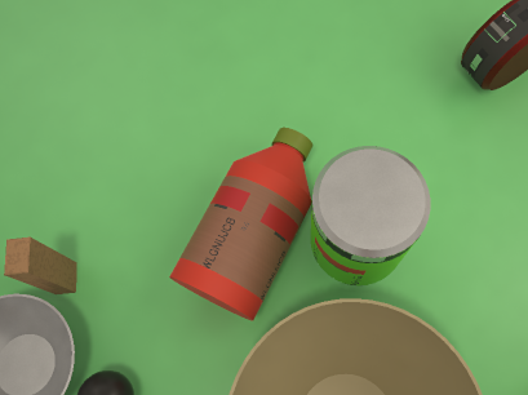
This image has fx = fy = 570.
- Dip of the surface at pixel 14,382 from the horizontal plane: 0 degrees
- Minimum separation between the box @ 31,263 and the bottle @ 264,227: 8.2 cm
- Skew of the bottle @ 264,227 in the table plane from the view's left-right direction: 63 degrees
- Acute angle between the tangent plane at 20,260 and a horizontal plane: 0 degrees
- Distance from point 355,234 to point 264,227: 7.6 cm
